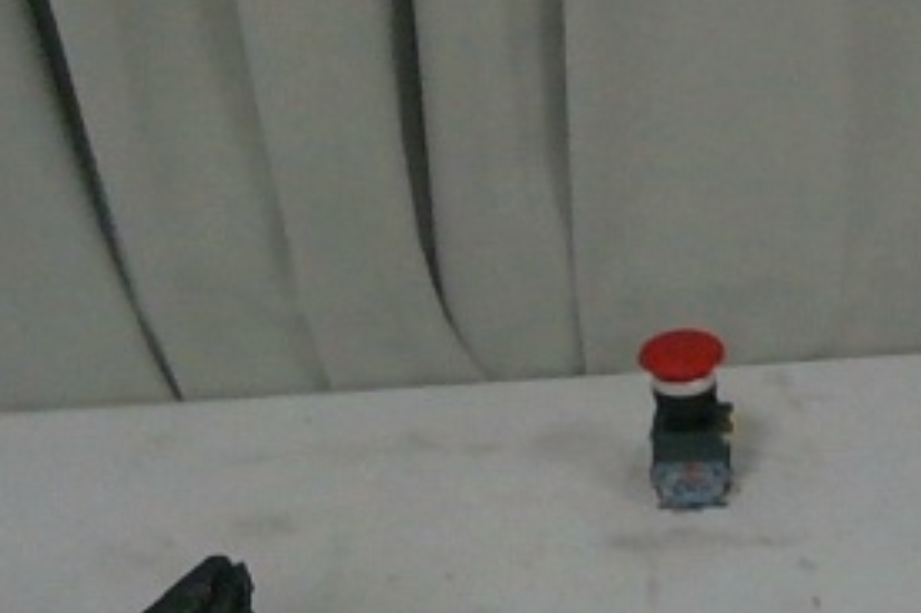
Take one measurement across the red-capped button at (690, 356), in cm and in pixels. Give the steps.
Real size ~ 3.7 cm
Edges: (641, 356), (725, 356)
Size in the image = 725 - 641 = 84 px
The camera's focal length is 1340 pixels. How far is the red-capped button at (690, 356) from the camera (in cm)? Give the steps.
Distance from the camera = focal length * real size / size in the image = 1340 * 3.7 / 84 = 59.0 cm
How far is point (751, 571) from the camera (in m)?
0.562
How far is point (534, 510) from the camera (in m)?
0.617
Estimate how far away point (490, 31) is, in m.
0.611
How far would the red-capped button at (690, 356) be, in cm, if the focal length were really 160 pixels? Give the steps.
Distance from the camera = focal length * real size / size in the image = 160 * 3.7 / 84 = 7.0 cm
